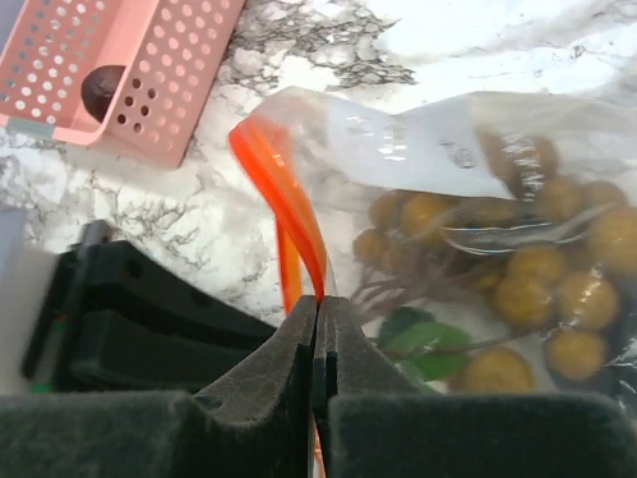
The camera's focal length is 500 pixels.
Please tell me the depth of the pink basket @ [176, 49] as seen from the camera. From where the picture was taken, the pink basket @ [176, 49] is about 40.9 cm away.
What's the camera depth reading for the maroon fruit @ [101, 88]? The distance between the camera and the maroon fruit @ [101, 88] comes out to 44.6 cm.
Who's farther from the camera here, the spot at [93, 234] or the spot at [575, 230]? Between the spot at [93, 234] and the spot at [575, 230], the greater distance from the camera belongs to the spot at [575, 230].
